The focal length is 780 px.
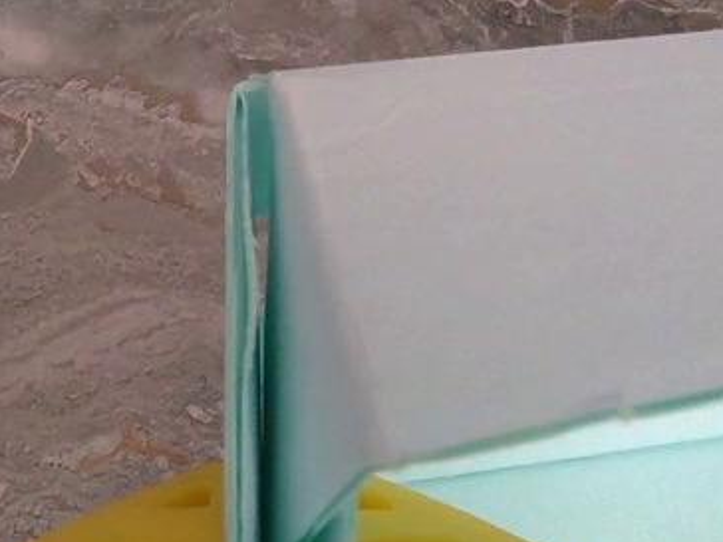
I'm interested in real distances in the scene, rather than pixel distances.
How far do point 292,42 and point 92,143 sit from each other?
49 millimetres

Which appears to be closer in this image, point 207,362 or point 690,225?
point 690,225

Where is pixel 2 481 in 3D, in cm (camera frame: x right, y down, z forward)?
(-6.6, 3.9, 13.9)

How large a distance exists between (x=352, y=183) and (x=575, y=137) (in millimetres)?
19

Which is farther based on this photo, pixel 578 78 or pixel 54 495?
pixel 54 495

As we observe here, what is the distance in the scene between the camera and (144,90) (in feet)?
0.524

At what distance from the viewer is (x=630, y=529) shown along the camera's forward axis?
0.144 m

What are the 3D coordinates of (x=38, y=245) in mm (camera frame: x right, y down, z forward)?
(-64, -5, 149)

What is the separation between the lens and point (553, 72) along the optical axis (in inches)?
2.71

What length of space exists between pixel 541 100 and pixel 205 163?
0.104 metres

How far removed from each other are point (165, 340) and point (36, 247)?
32mm

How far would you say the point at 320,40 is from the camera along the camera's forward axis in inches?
6.68

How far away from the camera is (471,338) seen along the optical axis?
5.5 centimetres

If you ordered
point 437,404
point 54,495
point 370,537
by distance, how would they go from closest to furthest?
point 437,404
point 370,537
point 54,495

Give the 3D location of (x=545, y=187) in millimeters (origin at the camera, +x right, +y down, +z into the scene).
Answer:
(14, -7, 62)

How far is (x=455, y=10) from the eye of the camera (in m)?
0.177

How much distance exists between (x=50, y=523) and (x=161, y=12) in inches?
4.20

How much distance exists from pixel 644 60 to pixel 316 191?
3.2 cm

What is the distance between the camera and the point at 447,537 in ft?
0.242

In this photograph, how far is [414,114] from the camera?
0.214 ft

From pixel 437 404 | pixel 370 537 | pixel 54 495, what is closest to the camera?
pixel 437 404

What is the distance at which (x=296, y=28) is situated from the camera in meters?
0.169
